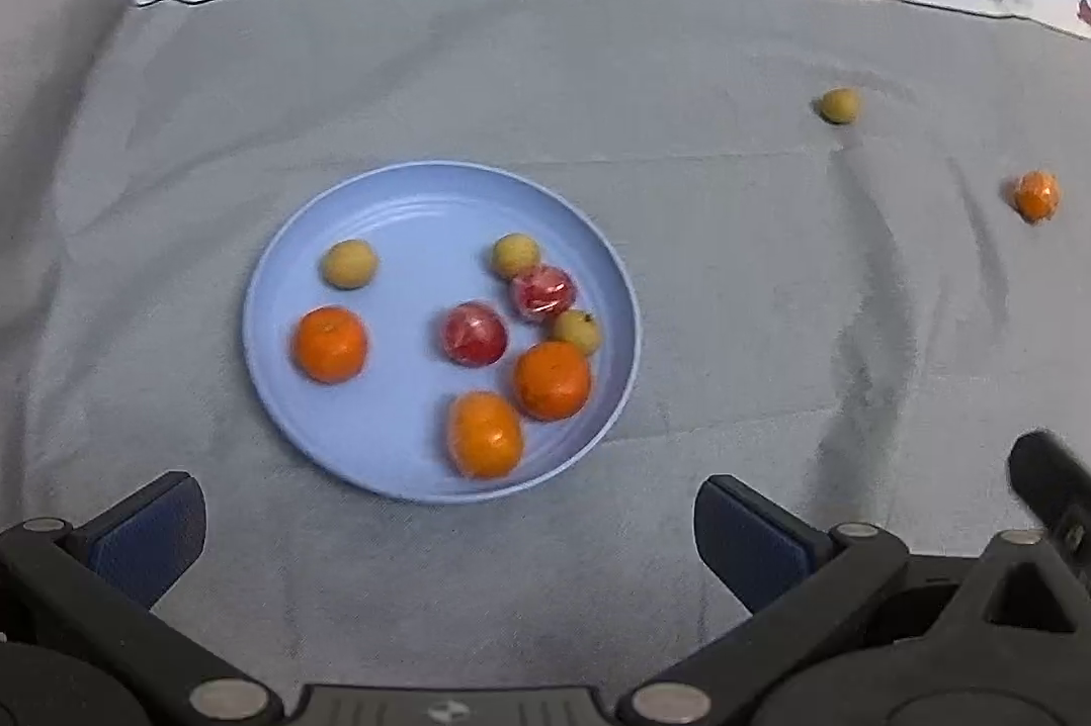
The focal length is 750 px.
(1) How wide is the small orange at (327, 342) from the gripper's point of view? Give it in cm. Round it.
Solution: 4 centimeters
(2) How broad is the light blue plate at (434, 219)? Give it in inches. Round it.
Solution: 8 inches
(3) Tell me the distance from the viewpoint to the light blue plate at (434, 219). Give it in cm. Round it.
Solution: 42 centimeters
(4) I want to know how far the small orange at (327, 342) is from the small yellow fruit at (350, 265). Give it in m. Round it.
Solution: 0.05 meters
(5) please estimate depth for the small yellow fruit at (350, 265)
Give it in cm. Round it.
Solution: 39 centimeters
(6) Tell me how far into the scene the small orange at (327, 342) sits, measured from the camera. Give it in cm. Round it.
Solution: 35 centimeters
